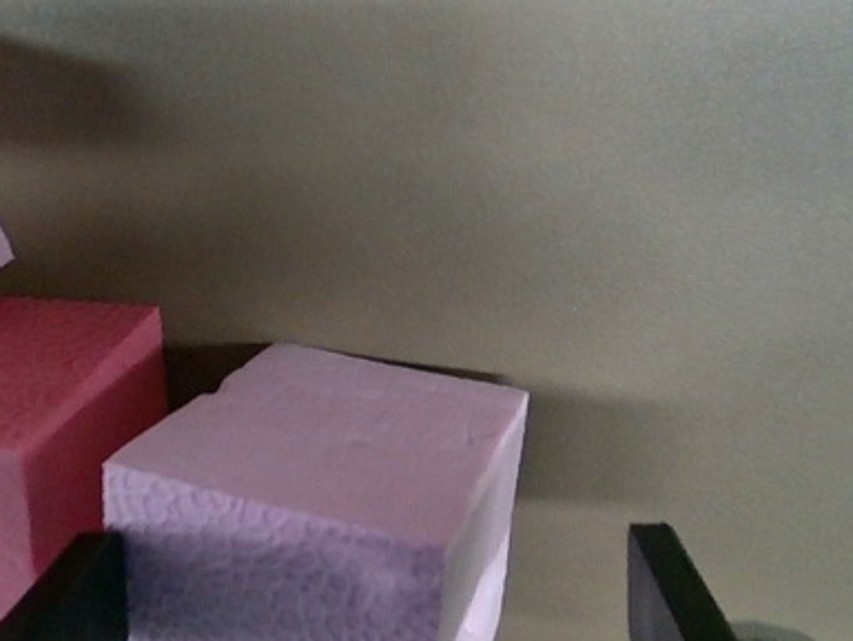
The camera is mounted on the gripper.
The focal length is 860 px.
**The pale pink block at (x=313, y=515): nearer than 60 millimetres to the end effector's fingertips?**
Yes.

